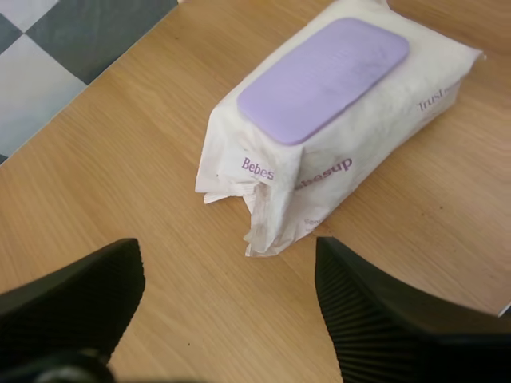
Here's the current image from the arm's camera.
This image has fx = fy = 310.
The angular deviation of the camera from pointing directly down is 25 degrees.
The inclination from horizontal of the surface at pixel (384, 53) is 8 degrees.
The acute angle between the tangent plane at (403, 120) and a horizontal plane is 68 degrees.
